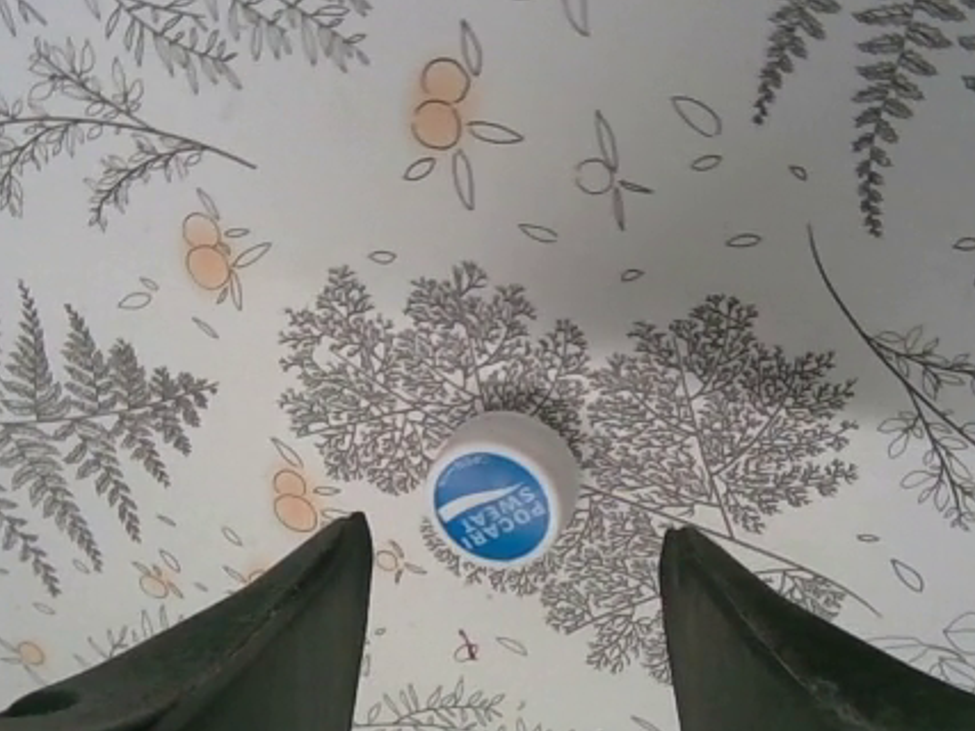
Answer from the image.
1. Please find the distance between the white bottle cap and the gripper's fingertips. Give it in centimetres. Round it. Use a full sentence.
Measured at the fingertips, my distance to the white bottle cap is 3 cm.
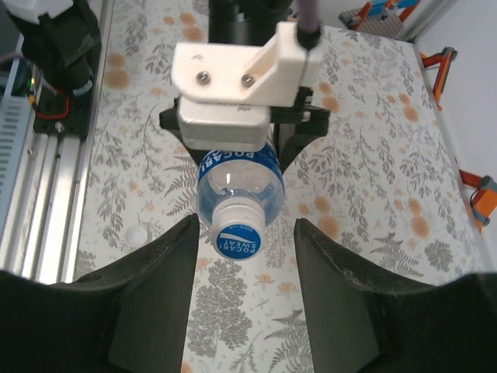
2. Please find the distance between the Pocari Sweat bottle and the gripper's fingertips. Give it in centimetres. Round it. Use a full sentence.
Measured at the fingertips, my distance to the Pocari Sweat bottle is 3 cm.
